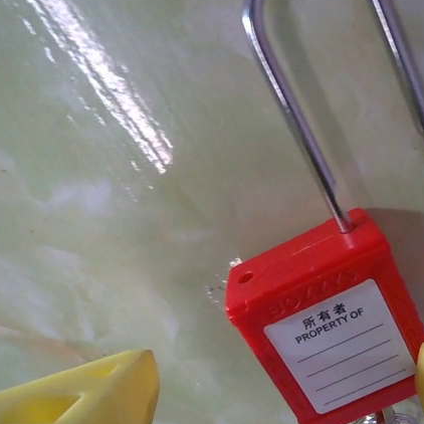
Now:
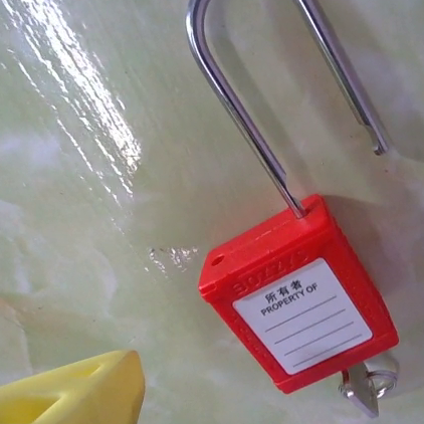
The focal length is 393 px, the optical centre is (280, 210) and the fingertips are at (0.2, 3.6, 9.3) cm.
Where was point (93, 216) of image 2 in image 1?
[149, 259]
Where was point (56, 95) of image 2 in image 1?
[104, 141]
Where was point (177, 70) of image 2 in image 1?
[221, 102]
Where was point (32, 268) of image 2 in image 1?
[95, 316]
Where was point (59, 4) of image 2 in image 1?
[100, 51]
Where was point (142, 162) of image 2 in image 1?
[193, 199]
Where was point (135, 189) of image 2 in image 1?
[187, 228]
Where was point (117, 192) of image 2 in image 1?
[170, 233]
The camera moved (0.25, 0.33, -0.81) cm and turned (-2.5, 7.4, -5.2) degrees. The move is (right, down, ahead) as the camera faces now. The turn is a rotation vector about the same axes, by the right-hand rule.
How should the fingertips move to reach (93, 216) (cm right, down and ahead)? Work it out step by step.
Same point in image 1: (149, 259)
Lens distortion: small
Without the rotation = (149, 259) rotated by (2.5, -7.4, 5.2) degrees = (87, 229)
Disparity in y = 229 − 216 = 13 px
Pixels from centre = 229 − 210 = 19 px
Depth = (focal length × move down − pixels from centre × move ahead) ÷ disparity = (393 × 0.33 − 19 × (-0.81)) ÷ 13 = (129.69 − (-15.39)) ÷ 13 = 145.08 ÷ 13 = 11.2 cm
Right of the camera = (x − centre x) × depth ÷ focal length = (93 − 280) × 11.2 ÷ 393 = -5.3 cm
Down from the camera = (y − centre y) × depth ÷ focal length = (216 − 210) × 11.2 ÷ 393 = 0.2 cm
Offset = (right, down, depth) − fingertips = (-5.3, 0.2, 11.2) − (0.2, 3.6, 9.3) = (-5.5, -3.4, 1.9) cm
Between the fingers? no
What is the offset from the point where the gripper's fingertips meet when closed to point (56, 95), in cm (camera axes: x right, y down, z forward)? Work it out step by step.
Same point in image 1: (104, 141)
Lens distortion: small, but there's too little parallax to triangulate reliably
Estimated depth ≈ 9.8 cm
Right of the camera = (x − centre x) × depth ÷ focal length = (56 − 280) × 9.8 ÷ 393 = -5.6 cm
Down from the camera = (y − centre y) × depth ÷ focal length = (95 − 210) × 9.8 ÷ 393 = -2.9 cm
Offset = (right, down, depth) − fingertips = (-5.6, -2.9, 9.8) − (0.2, 3.6, 9.3) = (-5.8, -6.5, 0.5) cm
Between the fingers? no
